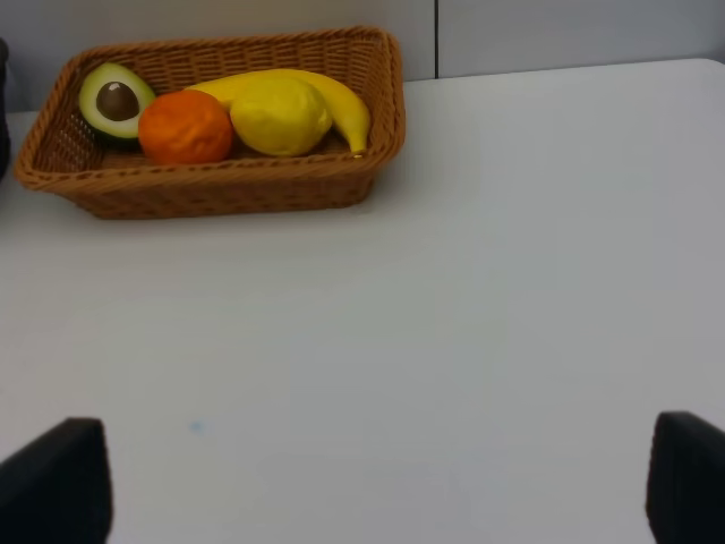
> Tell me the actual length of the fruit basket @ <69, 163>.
11.6 inches
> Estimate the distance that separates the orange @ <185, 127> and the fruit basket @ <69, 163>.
4.3 inches
